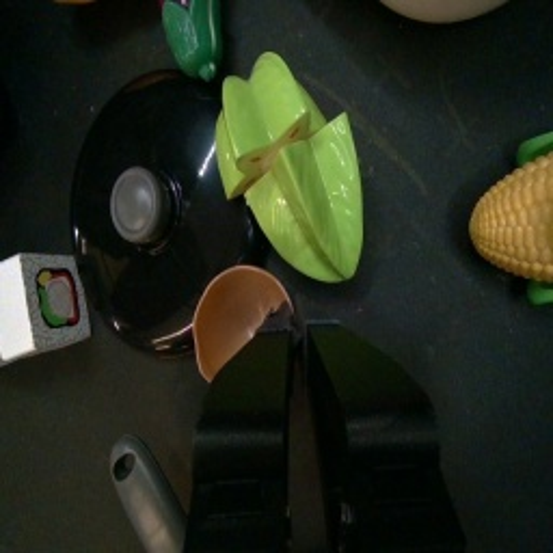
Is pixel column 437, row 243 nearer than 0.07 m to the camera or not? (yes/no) no
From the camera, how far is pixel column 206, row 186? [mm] 168 mm
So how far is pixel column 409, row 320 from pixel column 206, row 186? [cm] 10.9 cm
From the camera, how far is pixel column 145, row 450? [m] 0.156 m
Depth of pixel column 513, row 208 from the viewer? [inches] 5.0 in
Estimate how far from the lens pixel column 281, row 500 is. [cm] 6.8 cm
